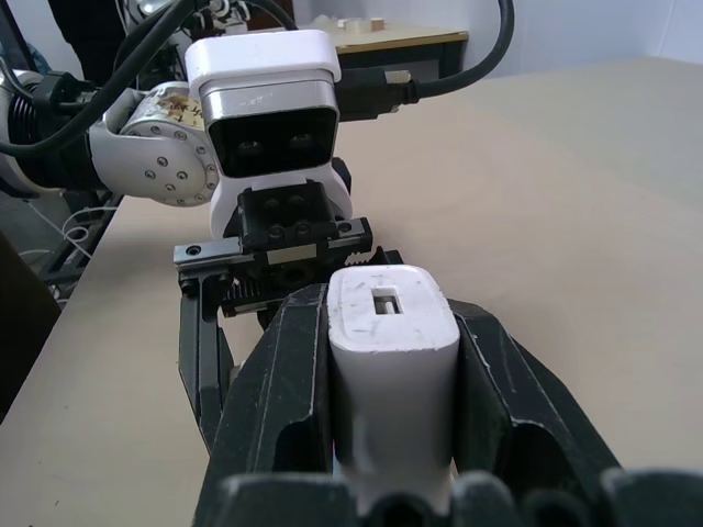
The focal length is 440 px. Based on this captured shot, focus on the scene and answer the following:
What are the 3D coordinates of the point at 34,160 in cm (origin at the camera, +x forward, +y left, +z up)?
(24.1, 17.5, 5.7)

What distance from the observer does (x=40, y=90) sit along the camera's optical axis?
228 mm

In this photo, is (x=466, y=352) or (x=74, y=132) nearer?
(x=466, y=352)

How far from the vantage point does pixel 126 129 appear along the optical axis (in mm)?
232

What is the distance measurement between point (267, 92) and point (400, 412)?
0.334ft

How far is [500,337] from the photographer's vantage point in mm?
72

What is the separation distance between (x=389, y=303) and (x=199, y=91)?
9.4cm

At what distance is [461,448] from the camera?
7.2 cm

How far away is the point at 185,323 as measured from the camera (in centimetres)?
14.5

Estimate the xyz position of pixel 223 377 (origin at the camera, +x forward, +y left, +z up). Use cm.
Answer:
(13.1, 3.7, -3.5)

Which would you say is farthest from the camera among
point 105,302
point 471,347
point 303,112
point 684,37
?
point 684,37

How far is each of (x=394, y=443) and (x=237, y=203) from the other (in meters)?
0.12

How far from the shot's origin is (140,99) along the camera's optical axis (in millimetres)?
252

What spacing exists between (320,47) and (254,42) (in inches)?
0.79

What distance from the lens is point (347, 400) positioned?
0.236ft

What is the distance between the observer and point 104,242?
319 mm

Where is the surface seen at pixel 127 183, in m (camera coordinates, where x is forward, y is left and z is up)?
(0.246, 0.125, 0.045)

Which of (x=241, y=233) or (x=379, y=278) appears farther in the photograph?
(x=241, y=233)

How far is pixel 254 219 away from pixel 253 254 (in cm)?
1.3

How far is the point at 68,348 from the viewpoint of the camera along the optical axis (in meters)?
0.22

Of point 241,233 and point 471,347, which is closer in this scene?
point 471,347

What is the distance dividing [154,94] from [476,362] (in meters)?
0.24

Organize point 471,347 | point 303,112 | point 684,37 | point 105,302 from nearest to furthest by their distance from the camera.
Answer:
point 471,347
point 303,112
point 105,302
point 684,37
